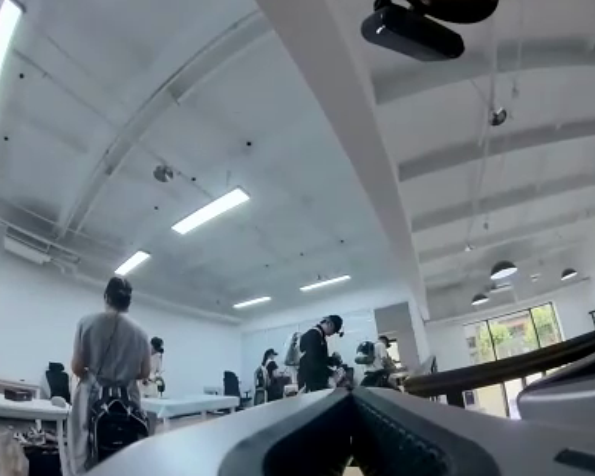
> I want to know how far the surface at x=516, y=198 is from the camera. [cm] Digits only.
345.4
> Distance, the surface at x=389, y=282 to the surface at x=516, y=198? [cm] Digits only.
360.6
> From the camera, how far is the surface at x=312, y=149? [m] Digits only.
3.124
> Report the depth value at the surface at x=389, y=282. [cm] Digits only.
553.3
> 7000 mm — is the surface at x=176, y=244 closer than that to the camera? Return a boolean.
true
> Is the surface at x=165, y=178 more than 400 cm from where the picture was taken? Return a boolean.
false
